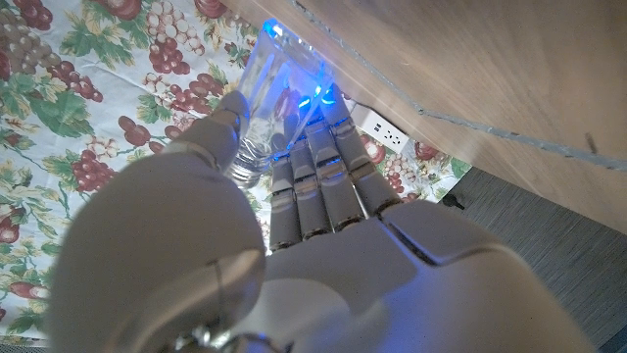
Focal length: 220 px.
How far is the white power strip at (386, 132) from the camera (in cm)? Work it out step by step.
Physical size ~ 15.0 cm
Edge pixels: (353, 110), (405, 145)
Size in pixels = sqrt((405 - 353)**2 + (145 - 110)**2) = 63 px
Depth = focal length * physical size / size in pixels = 220 * 15.0 / 63 = 52.4 cm
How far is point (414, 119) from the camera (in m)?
0.340
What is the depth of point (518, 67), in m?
0.108
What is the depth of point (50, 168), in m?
0.410
